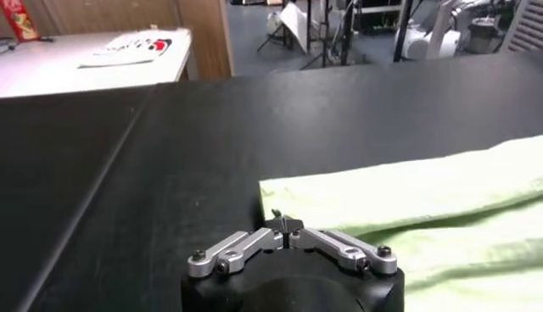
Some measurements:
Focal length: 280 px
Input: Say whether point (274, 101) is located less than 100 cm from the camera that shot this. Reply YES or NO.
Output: YES
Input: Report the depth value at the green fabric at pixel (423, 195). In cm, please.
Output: Along the camera's viewing axis, the green fabric at pixel (423, 195) is 28.6 cm out.
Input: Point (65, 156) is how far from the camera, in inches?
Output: From where the picture was taken, point (65, 156) is about 16.0 in away.
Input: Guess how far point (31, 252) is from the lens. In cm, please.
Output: Point (31, 252) sits 27.6 cm from the camera.
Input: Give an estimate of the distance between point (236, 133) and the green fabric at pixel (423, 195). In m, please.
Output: The vector from point (236, 133) to the green fabric at pixel (423, 195) has a length of 0.269 m.
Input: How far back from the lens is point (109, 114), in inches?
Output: The camera is separated from point (109, 114) by 19.9 in.
